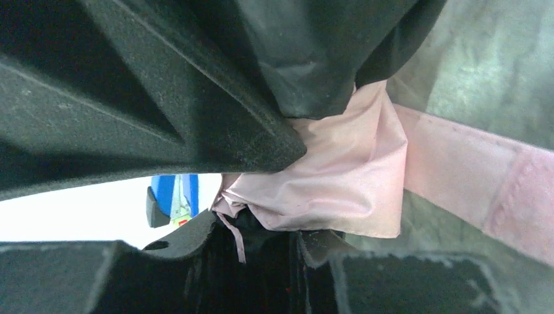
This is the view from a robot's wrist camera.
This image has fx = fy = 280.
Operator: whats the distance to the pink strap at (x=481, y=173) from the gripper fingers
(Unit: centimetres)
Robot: 9.6
